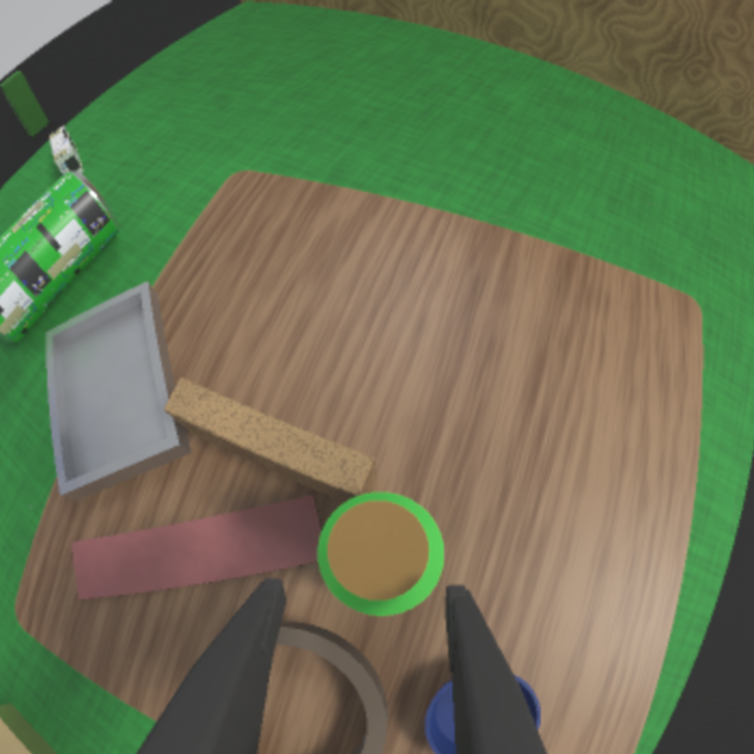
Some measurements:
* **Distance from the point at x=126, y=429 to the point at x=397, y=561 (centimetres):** 20 cm
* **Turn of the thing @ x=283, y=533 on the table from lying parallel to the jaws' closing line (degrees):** 16 degrees
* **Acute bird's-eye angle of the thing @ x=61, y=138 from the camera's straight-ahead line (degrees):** 33 degrees
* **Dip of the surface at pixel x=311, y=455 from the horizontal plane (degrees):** 0 degrees
